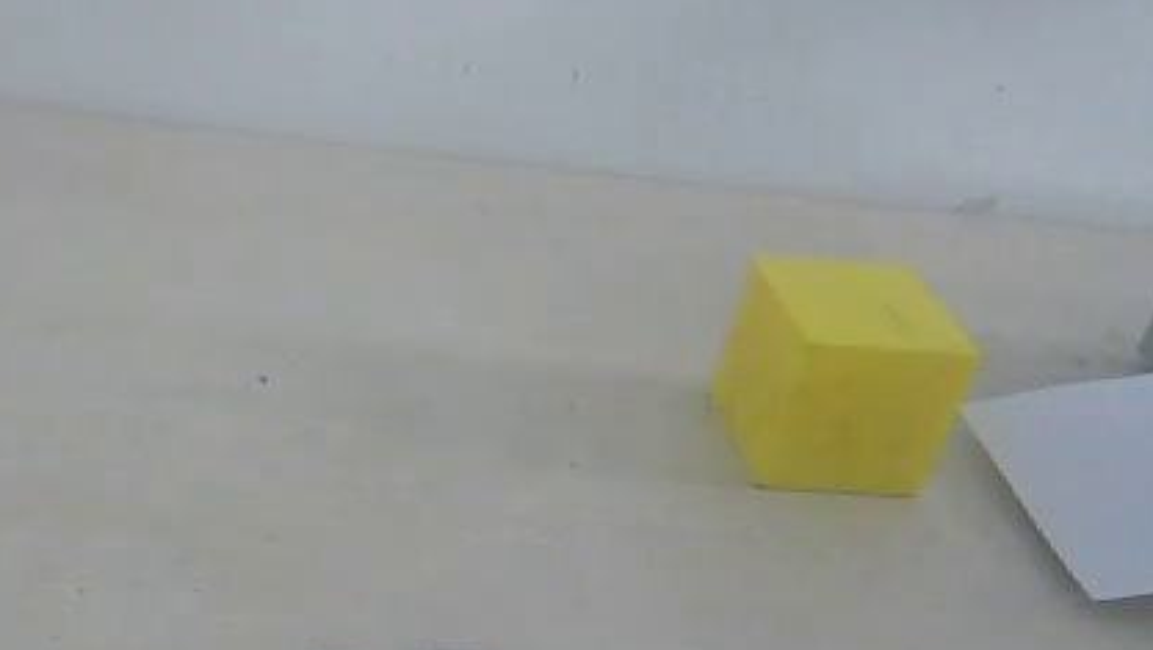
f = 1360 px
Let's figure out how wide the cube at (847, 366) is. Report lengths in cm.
9.0 centimeters
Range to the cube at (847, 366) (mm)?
450 millimeters
